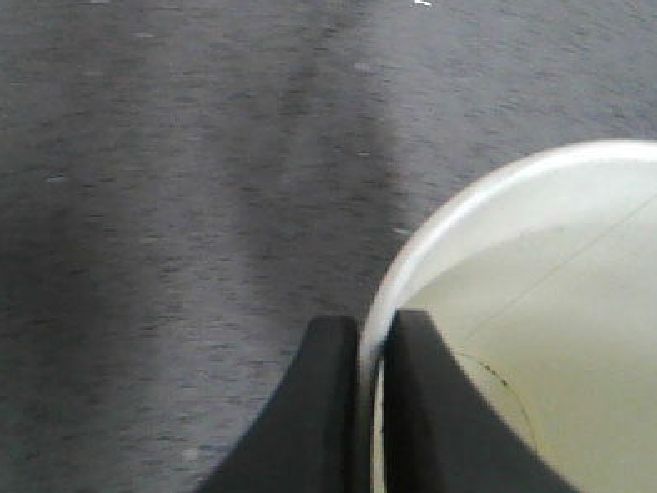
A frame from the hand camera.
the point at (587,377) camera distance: 0.165 metres
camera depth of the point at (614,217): 0.138 metres
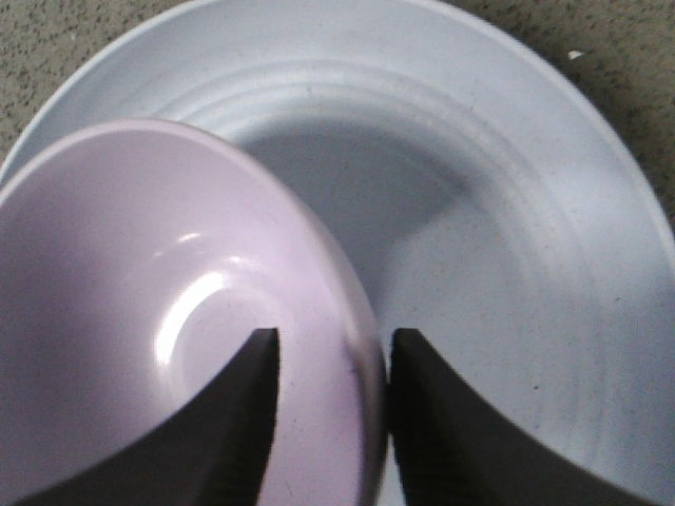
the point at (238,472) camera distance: 0.074 metres
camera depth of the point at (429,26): 0.152 metres
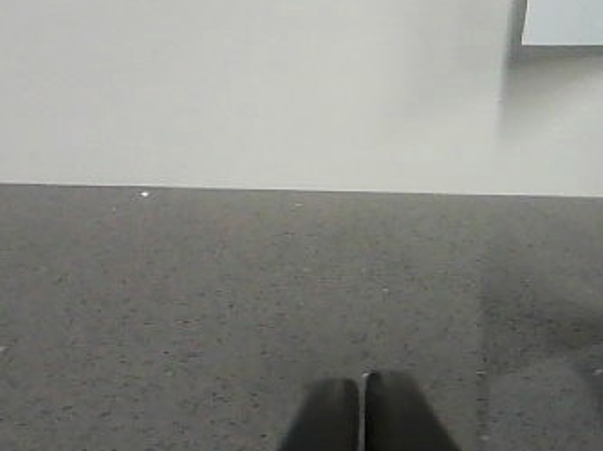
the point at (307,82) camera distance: 0.646 metres
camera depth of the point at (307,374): 0.395 metres
